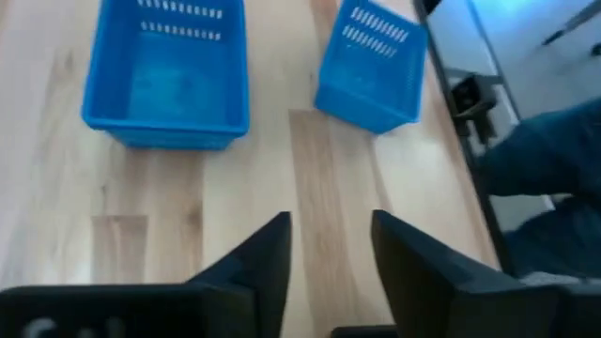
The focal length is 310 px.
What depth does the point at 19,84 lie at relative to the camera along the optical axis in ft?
0.844

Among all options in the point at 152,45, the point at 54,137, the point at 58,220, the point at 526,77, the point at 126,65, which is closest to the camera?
the point at 58,220

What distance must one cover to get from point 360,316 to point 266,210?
0.129 metres

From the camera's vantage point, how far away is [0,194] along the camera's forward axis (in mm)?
224

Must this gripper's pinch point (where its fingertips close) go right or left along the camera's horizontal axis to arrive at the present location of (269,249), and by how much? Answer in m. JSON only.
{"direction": "left", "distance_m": 0.019}

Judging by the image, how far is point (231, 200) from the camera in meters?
0.278

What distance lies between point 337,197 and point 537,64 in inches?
86.63

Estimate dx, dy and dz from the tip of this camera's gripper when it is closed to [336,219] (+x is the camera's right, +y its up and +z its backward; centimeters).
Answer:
(2.3, -2.8, -19.5)

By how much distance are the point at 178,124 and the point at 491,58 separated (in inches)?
78.31

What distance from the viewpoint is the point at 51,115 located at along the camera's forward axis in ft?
0.841

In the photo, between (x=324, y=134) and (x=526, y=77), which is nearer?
(x=324, y=134)

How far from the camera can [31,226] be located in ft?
0.731

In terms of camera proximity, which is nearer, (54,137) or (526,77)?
(54,137)

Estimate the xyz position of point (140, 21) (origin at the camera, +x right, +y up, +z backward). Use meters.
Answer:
(-0.162, 0.150, -0.299)

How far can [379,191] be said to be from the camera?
0.333 meters

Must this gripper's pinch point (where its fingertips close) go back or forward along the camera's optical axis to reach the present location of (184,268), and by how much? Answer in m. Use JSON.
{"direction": "forward", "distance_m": 0.135}

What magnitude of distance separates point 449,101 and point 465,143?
6.2cm

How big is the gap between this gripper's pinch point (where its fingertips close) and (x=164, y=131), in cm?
17.0

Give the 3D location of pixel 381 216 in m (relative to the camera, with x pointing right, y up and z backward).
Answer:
(0.026, -0.014, -0.099)

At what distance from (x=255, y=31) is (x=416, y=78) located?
19.7 centimetres

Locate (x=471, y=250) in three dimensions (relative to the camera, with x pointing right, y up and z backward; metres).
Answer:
(0.191, -0.088, -0.343)

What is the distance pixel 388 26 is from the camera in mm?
383

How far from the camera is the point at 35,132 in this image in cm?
24.7

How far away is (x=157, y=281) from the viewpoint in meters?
0.235

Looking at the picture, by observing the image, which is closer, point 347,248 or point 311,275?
point 311,275

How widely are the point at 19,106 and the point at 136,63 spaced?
3.96 inches

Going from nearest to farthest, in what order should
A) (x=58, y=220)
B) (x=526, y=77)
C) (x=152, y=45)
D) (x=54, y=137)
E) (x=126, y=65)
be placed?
(x=58, y=220) < (x=54, y=137) < (x=126, y=65) < (x=152, y=45) < (x=526, y=77)
